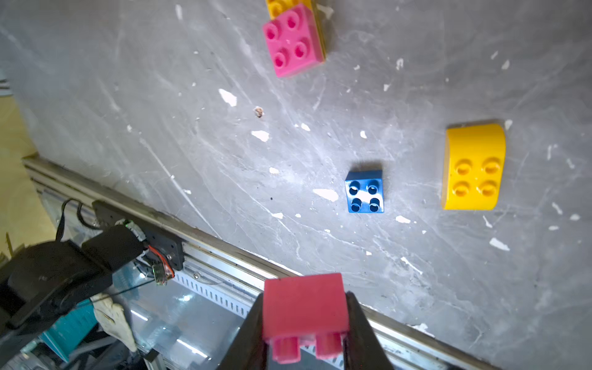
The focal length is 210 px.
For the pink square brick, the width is 3 cm.
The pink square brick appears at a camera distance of 7 cm.
